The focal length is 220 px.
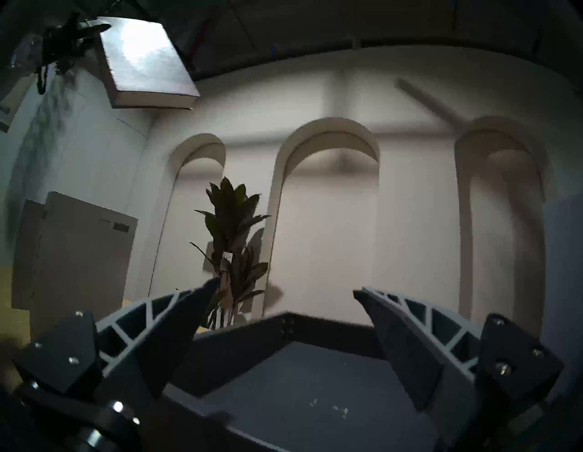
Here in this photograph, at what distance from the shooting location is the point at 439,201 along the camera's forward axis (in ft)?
4.29

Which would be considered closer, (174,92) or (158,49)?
(174,92)

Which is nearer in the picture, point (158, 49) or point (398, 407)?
point (398, 407)

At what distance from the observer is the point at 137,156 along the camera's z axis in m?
2.32

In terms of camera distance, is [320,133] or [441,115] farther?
[320,133]

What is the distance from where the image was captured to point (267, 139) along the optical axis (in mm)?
1858

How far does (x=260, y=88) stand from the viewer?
2.05 m

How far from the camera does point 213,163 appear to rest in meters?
2.25

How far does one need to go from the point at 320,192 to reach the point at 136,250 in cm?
184.9

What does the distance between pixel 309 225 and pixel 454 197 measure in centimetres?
101.1

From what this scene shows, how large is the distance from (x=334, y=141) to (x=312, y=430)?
195.7 cm

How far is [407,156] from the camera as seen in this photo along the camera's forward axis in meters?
1.44

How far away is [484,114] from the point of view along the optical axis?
1313 millimetres

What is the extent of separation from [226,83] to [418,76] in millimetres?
1868

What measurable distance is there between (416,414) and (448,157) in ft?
5.31

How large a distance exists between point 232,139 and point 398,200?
1496mm

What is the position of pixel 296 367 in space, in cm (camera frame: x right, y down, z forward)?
(1.1, 20.6, 31.0)

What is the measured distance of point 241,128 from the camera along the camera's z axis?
6.520 ft

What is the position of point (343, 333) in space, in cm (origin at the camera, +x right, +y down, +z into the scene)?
(10.0, 19.5, 39.4)

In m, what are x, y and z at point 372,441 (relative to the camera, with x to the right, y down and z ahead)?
(0.072, 0.184, 0.155)

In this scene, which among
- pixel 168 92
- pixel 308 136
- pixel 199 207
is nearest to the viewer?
pixel 168 92

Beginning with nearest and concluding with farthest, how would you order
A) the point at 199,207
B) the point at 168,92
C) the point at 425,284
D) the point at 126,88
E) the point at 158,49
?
the point at 126,88 → the point at 168,92 → the point at 158,49 → the point at 425,284 → the point at 199,207

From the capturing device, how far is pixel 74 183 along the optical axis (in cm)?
169.4
